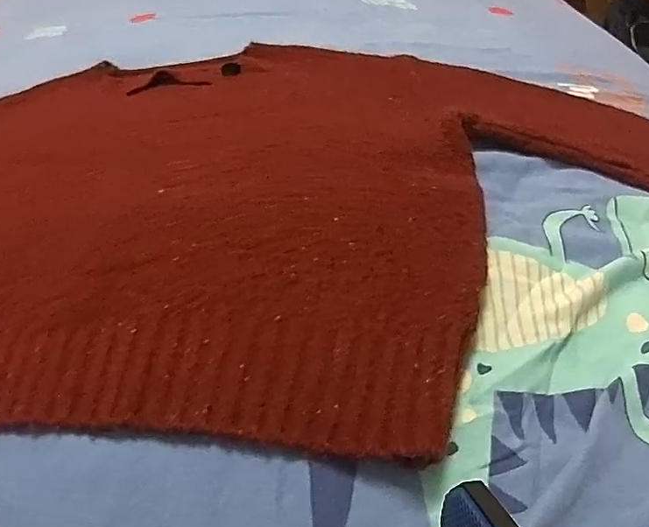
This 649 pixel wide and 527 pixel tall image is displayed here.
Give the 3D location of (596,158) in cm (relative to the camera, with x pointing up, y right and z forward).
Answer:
(9.1, 23.0, 40.8)

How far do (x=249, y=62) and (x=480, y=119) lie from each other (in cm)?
24.1

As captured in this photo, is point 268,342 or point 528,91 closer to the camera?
point 268,342

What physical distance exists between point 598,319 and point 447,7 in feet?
2.011

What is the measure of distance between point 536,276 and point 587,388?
0.261ft

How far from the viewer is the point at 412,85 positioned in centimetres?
48.5

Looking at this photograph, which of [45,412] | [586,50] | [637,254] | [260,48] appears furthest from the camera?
[586,50]

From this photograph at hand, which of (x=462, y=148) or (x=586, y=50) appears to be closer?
(x=462, y=148)

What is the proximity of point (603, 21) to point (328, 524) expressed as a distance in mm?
1824

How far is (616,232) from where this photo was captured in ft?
1.171

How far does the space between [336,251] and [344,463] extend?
5.09 inches

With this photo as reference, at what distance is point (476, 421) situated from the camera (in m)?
0.259

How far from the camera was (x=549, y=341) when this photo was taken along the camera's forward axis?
0.290 m

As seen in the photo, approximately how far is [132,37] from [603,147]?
0.616 metres

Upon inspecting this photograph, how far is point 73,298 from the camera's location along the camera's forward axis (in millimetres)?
308

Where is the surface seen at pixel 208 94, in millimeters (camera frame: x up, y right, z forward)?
(162, -104, 487)

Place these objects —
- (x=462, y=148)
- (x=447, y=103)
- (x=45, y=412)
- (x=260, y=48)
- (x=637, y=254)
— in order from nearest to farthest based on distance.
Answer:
(x=45, y=412) → (x=637, y=254) → (x=462, y=148) → (x=447, y=103) → (x=260, y=48)

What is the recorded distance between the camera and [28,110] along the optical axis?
504mm

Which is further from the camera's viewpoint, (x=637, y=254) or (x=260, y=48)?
(x=260, y=48)

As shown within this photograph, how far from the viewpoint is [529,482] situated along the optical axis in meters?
0.239

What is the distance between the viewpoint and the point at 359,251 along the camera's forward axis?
12.82 inches

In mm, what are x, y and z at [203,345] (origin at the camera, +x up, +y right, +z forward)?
(-44, -64, 282)

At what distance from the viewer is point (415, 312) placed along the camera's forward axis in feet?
0.961
